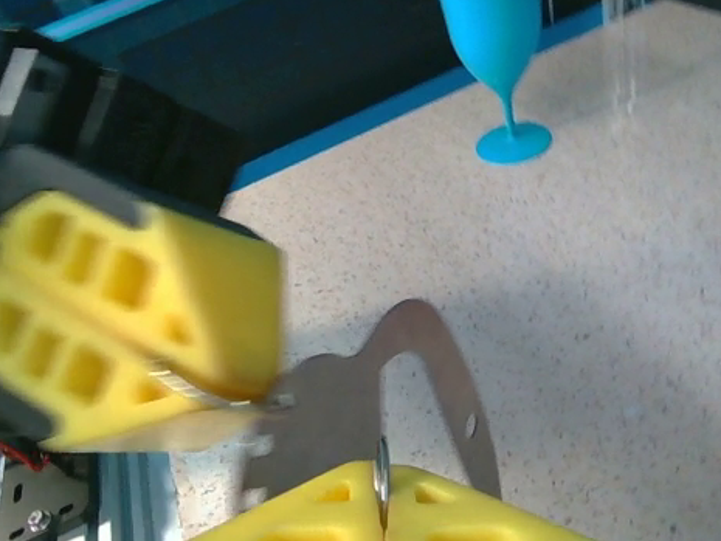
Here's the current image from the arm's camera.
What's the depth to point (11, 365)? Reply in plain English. The distance from the camera to point (11, 365) is 12.1 centimeters.
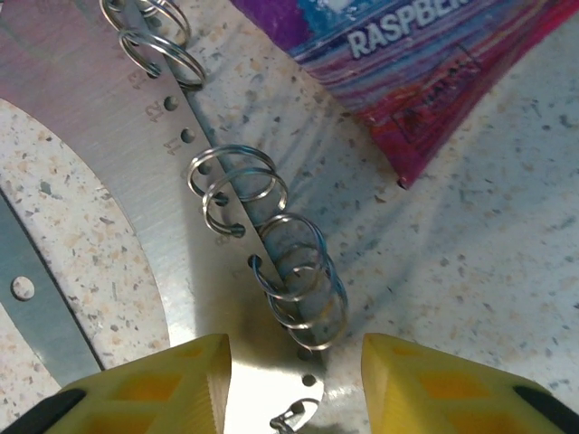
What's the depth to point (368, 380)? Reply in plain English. The distance from the camera to point (368, 380) is 8.7 centimeters.
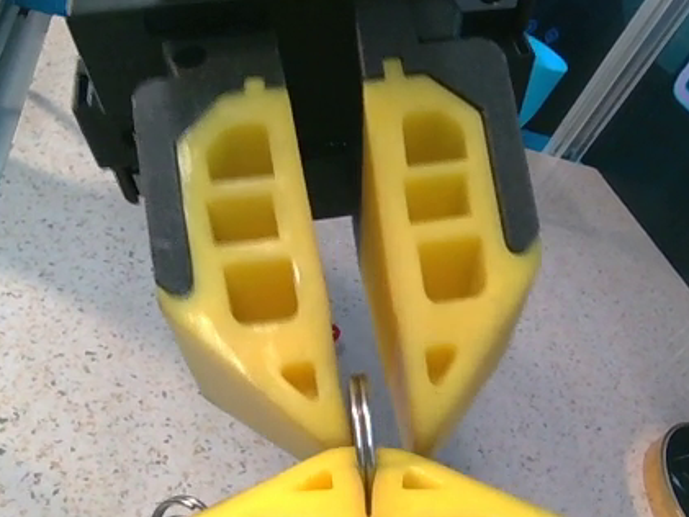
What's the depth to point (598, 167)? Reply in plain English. The distance from the camera to point (598, 167) is 89.4 centimeters.
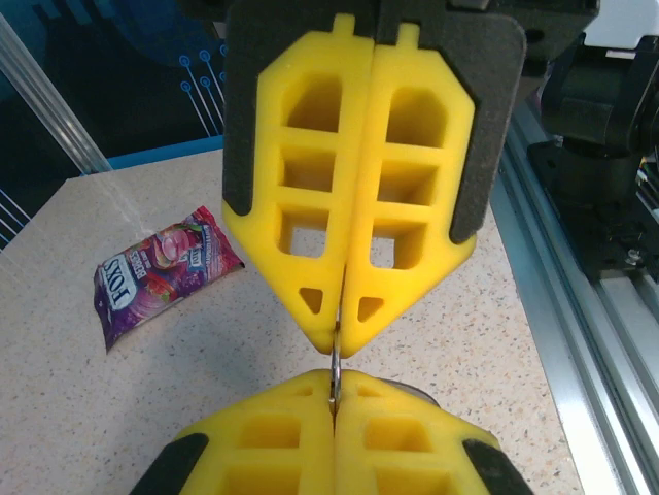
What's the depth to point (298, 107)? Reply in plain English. The distance from the camera to point (298, 107) is 8.0 centimeters.
